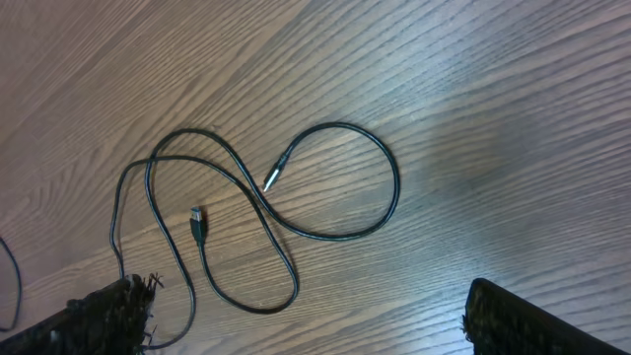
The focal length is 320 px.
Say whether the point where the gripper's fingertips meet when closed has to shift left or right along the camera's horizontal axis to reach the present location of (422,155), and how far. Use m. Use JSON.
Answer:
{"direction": "right", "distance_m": 0.092}

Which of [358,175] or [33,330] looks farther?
[358,175]

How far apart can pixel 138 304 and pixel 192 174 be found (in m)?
0.29

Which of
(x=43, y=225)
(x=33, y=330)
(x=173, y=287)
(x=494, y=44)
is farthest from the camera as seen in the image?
(x=43, y=225)

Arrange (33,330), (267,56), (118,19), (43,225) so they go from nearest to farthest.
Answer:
(33,330), (267,56), (118,19), (43,225)

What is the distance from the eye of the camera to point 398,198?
28.2cm

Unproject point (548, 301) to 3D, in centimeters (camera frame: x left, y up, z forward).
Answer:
(-19.1, -10.1, 25.6)

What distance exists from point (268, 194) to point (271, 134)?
0.203ft

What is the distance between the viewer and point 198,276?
0.39 metres

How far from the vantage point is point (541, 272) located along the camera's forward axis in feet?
0.83

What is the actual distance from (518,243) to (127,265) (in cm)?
45.7

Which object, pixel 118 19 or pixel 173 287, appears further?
pixel 173 287

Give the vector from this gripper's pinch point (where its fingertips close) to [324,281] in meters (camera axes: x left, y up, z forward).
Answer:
(-0.013, -0.073, 0.232)

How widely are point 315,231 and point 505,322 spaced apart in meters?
0.25

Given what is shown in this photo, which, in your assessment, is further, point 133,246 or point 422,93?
point 133,246

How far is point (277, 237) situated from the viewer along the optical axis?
336 millimetres

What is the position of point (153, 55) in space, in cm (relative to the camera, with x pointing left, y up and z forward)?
(17.4, 13.1, 34.6)

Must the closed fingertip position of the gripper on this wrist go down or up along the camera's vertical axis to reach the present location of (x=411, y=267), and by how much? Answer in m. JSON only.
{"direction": "down", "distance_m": 0.049}

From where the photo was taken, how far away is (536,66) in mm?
228

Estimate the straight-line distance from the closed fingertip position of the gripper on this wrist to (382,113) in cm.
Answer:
20.7

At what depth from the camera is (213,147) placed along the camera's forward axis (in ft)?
1.12

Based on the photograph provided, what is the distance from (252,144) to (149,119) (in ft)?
0.45

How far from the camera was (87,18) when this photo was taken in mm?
369

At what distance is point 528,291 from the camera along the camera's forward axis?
260 millimetres

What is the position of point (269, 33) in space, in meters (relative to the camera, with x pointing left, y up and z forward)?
(0.040, 0.132, 0.294)

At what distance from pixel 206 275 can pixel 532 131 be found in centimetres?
36.0

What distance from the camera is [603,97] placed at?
0.715 feet
